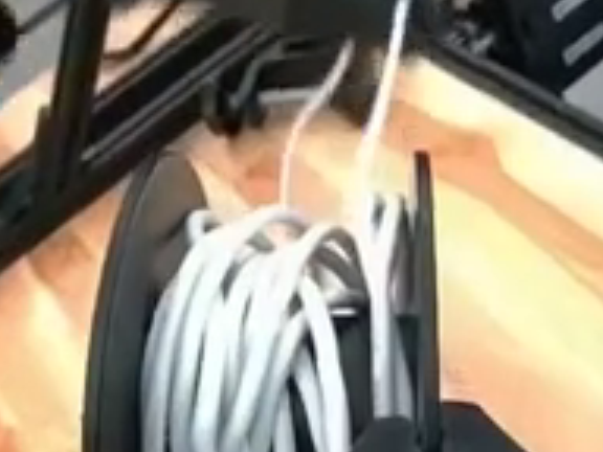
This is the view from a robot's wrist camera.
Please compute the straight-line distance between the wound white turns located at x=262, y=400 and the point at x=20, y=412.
Around 18.9in
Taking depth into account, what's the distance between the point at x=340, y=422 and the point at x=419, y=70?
Around 20.8in
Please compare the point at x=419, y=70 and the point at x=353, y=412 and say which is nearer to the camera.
The point at x=353, y=412
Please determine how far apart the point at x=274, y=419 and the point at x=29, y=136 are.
Around 26.2in
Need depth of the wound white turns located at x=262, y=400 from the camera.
Around 4.6in
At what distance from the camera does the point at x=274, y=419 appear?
Around 4.6in
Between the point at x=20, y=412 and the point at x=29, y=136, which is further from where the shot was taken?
The point at x=29, y=136
